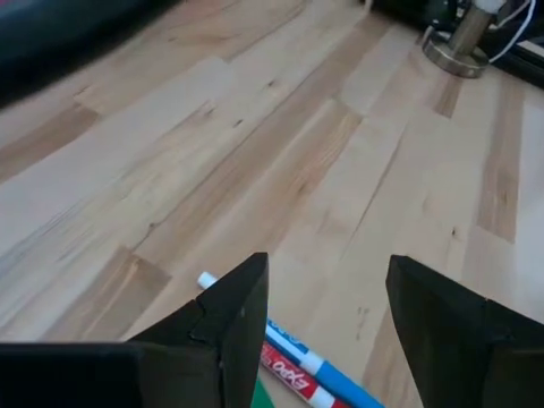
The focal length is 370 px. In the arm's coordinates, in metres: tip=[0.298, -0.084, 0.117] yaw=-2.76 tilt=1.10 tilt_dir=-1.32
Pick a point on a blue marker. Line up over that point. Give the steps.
Blue marker: at (333, 380)
Going straight down, the gripper lands at: (260, 393)
Gap right in the picture ≈ 0.041 m
Gap up in the picture ≈ 0.007 m
Picture right, in the arm's axes = (cos(yaw), sin(yaw)) = (cos(-2.76), sin(-2.76)) = (-0.928, -0.372)
Picture up, in the arm's axes = (-sin(yaw), cos(yaw)) = (0.372, -0.928)
Move = gap right × picture right + gap up × picture up = 0.041 × (-0.928, -0.372) + 0.007 × (0.372, -0.928) = (-0.035, -0.022) m
Goal = tip + move = (0.298, -0.084) + (-0.035, -0.022) = (0.263, -0.106) m
Distance to move = √((-0.035)² + (-0.022)²) = 0.041 m
Lined up before the move (within 0.02 m)? 0.041 ≥ 0.02, so no
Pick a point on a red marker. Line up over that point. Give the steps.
Red marker: at (298, 380)
Going straight down, the gripper lands at: (260, 393)
Gap right in the picture ≈ 0.021 m
Gap up in the picture ≈ 0.007 m
Picture right, in the arm's axes = (cos(yaw), sin(yaw)) = (cos(-2.76), sin(-2.76)) = (-0.928, -0.372)
Picture up, in the arm's axes = (-sin(yaw), cos(yaw)) = (0.372, -0.928)
Move = gap right × picture right + gap up × picture up = 0.021 × (-0.928, -0.372) + 0.007 × (0.372, -0.928) = (-0.017, -0.014) m
Goal = tip + move = (0.298, -0.084) + (-0.017, -0.014) = (0.281, -0.098) m
Distance to move = √((-0.017)² + (-0.014)²) = 0.022 m
Lined up before the move (within 0.02 m)? 0.022 ≥ 0.02, so no
